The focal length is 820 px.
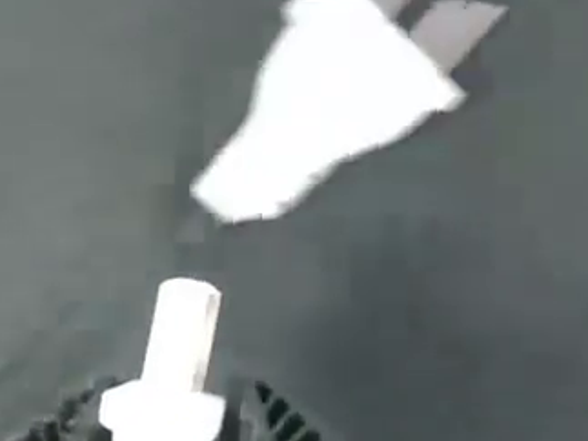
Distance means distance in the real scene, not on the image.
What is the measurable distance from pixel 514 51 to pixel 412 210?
0.031 metres

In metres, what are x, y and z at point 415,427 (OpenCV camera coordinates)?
(0.022, 0.038, 0.150)

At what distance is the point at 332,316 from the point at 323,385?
0.013m

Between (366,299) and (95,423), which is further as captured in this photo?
(366,299)

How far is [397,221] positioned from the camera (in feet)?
0.483

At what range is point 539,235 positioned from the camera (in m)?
0.149

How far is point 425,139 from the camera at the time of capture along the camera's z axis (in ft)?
0.484

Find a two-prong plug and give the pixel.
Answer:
[334,110]

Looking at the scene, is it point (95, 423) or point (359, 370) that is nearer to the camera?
point (95, 423)

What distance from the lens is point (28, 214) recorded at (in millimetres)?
141

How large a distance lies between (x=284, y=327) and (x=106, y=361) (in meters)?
0.033

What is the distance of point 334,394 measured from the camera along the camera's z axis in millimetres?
148

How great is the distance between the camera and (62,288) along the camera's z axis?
14.3cm

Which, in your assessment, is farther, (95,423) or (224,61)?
(224,61)

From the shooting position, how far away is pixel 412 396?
149 mm

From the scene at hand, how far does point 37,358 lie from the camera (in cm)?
14.4

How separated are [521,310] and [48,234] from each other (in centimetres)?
8.4

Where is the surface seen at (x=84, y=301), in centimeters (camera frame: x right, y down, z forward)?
(-3.7, 1.4, 14.3)
